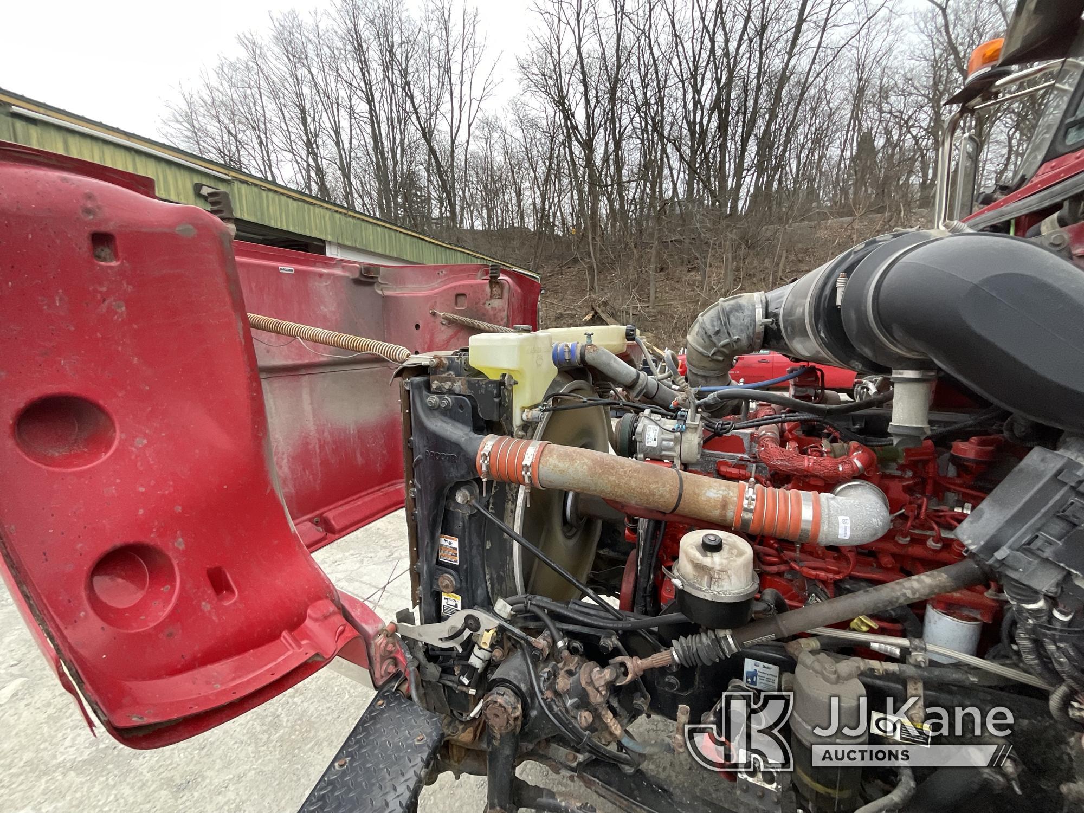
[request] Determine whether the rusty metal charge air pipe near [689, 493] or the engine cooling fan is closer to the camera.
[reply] rusty metal charge air pipe
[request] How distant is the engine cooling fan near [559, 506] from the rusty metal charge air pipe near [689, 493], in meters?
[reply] 0.53
